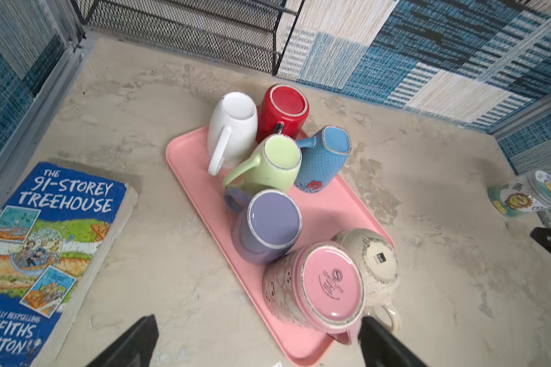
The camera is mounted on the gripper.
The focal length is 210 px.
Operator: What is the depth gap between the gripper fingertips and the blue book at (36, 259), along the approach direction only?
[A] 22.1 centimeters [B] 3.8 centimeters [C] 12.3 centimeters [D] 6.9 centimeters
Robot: [C]
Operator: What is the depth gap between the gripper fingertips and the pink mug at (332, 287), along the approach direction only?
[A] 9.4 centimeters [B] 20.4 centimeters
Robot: [A]
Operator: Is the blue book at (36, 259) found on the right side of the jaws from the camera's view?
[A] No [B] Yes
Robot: [A]
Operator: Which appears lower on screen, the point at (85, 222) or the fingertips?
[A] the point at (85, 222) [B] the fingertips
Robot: [B]
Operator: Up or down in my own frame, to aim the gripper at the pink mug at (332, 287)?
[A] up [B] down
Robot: [B]
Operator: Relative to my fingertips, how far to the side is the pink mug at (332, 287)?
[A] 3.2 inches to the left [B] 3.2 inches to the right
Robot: [B]
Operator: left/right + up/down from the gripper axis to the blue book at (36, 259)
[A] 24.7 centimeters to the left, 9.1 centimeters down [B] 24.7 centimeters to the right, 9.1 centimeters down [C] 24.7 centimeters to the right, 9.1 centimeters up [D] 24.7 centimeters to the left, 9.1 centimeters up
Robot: [A]
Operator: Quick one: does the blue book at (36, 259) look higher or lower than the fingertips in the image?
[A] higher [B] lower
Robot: [A]
